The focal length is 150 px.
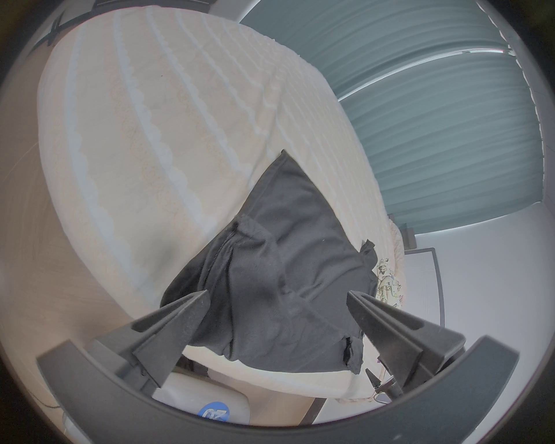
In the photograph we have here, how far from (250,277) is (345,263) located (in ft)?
0.89

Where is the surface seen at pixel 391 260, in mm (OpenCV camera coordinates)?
(870, 288, 943)

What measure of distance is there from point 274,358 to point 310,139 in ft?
1.45

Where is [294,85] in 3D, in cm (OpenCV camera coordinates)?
(6.0, -44.4, 38.3)

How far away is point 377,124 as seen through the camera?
1093 mm

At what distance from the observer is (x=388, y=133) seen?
109.0cm

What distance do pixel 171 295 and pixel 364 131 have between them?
5.662 ft

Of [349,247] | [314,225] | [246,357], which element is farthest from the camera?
[349,247]

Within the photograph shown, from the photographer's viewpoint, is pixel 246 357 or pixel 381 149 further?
pixel 381 149

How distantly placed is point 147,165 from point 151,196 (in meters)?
0.03

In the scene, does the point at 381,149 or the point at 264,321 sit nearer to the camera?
the point at 264,321

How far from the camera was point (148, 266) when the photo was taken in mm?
99

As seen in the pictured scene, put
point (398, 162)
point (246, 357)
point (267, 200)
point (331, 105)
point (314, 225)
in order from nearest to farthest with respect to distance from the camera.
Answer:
point (246, 357) → point (267, 200) → point (314, 225) → point (331, 105) → point (398, 162)

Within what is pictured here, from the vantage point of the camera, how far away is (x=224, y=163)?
167mm

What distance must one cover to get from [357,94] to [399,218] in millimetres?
1471

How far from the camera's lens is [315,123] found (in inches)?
15.94

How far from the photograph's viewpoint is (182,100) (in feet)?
0.44

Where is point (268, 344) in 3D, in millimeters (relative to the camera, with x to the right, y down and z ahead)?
(-9, 143, 145)

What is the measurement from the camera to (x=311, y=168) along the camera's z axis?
0.31 metres

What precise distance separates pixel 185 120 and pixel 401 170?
5.911ft

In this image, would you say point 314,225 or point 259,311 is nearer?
point 259,311

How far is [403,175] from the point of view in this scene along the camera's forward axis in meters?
1.23

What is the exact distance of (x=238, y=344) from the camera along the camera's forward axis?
119 mm
